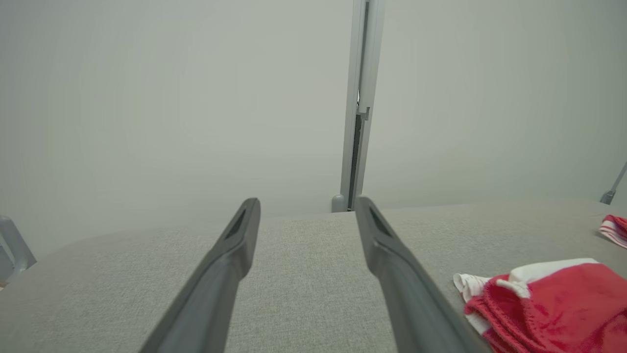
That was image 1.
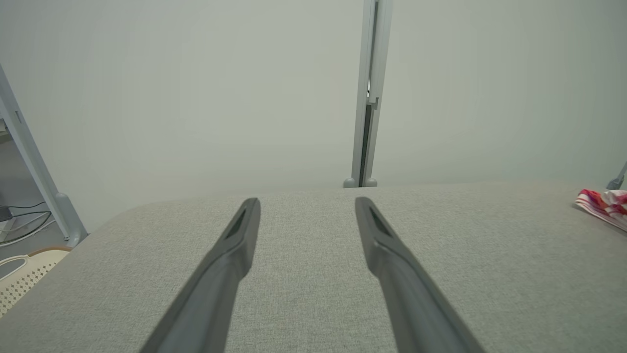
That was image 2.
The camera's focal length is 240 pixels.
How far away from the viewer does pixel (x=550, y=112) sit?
30.3 inches
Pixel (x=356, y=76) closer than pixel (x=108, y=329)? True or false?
false
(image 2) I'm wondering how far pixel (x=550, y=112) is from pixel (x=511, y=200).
23.7 inches
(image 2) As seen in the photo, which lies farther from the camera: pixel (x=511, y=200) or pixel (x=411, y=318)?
pixel (x=511, y=200)
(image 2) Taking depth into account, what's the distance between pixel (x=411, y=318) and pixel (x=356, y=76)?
29.0 inches
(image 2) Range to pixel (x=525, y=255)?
11.8 inches
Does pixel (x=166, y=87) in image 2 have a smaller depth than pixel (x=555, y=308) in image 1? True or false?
false
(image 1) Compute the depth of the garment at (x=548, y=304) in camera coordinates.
7.5 inches
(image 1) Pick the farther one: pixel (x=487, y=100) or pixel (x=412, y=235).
pixel (x=487, y=100)
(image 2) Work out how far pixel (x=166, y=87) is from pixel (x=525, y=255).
33.9 inches
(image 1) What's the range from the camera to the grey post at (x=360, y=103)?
25.8 inches
